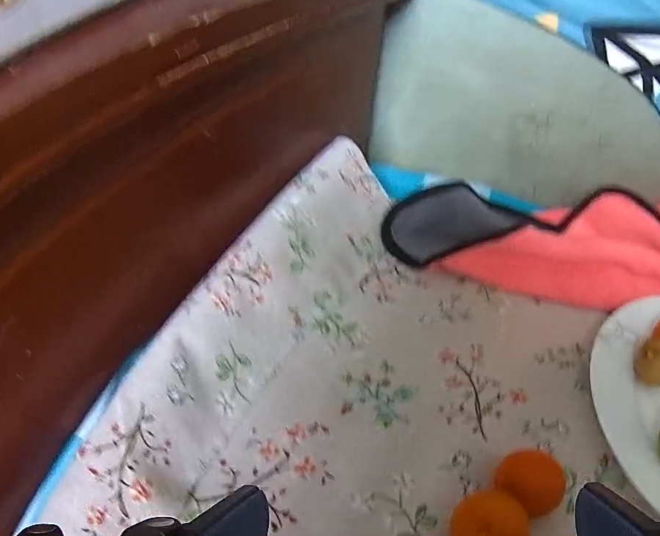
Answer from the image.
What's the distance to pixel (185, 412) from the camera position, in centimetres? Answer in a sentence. The depth of pixel (185, 412) is 24.5 centimetres.
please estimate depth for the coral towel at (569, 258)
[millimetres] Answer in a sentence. The z-distance from the camera to the coral towel at (569, 258) is 332 millimetres.
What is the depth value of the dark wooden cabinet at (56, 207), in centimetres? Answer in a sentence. Measured from the camera, the dark wooden cabinet at (56, 207) is 19.0 centimetres away.
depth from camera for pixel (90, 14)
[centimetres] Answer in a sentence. The depth of pixel (90, 14) is 20.4 centimetres.
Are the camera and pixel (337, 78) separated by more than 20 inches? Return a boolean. false
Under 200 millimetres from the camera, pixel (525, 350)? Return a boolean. false
